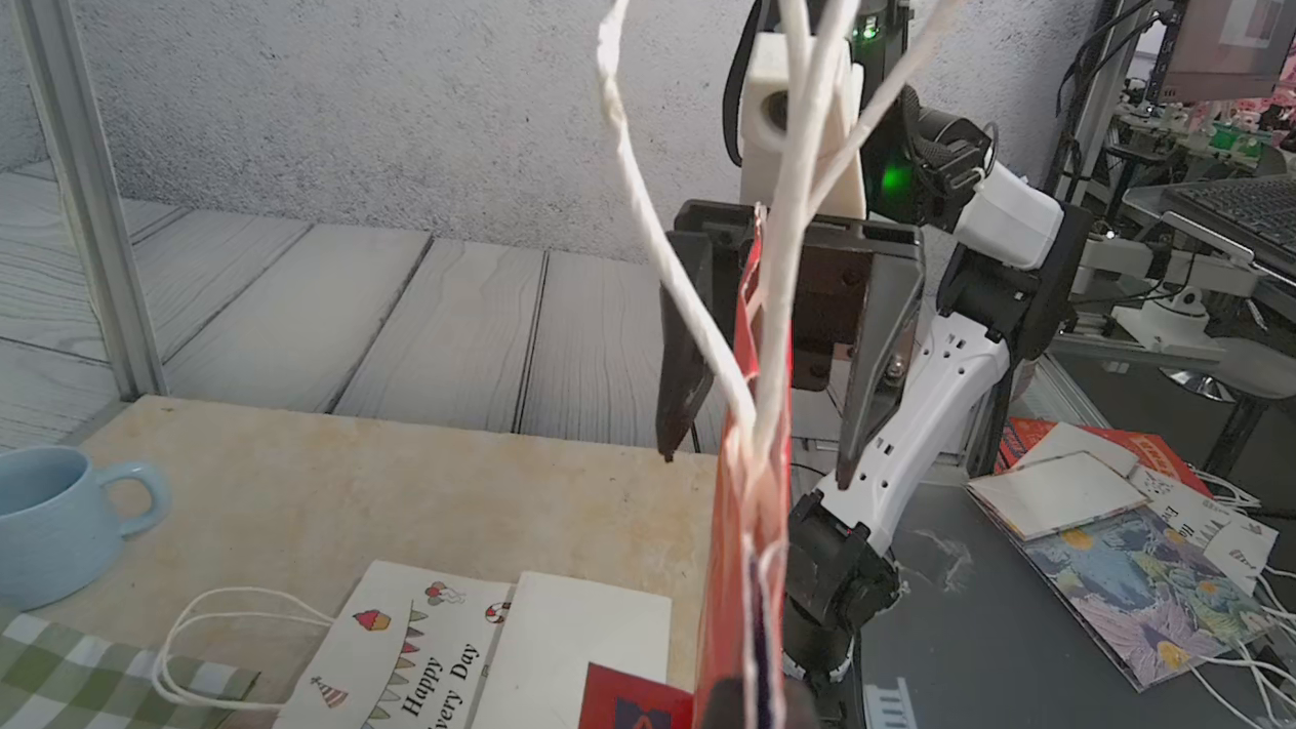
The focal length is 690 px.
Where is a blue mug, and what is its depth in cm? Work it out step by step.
Pixel: (33, 533)
Edge pixels: (31, 447), (76, 589)
Apparent size = √((76 − 31)² + (589 − 447)²) = 149 px
Actual size ≈ 11.4 cm
Depth = focal length × actual size ÷ apparent size = 690 × 11.4 ÷ 149 = 52.8 cm
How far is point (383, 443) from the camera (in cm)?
75.0
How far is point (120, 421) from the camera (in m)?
0.72
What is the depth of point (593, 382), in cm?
81.0
